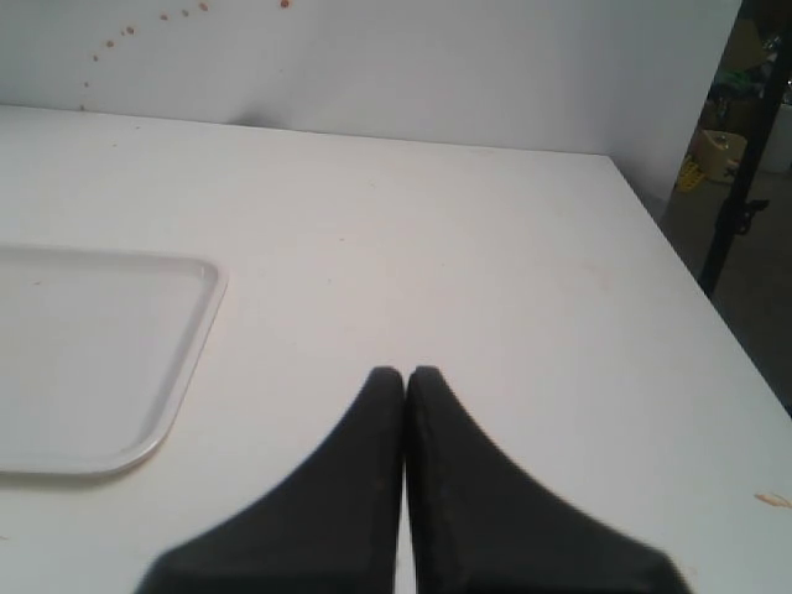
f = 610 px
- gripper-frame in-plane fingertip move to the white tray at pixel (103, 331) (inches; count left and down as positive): +7.3, +3.9
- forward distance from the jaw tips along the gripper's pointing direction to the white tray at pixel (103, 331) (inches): 10.1
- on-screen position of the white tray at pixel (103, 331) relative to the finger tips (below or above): above
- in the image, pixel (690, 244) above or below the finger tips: above
